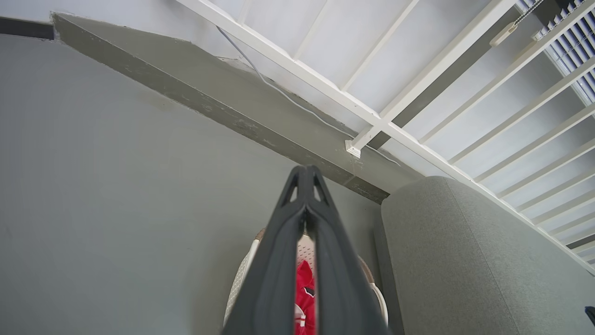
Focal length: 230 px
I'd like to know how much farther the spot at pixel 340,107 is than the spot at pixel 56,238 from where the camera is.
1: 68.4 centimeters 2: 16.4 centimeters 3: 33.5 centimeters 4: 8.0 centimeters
1
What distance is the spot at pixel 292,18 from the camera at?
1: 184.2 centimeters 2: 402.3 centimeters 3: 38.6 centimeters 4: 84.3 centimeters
4
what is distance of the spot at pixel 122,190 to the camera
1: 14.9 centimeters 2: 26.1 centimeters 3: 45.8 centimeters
3
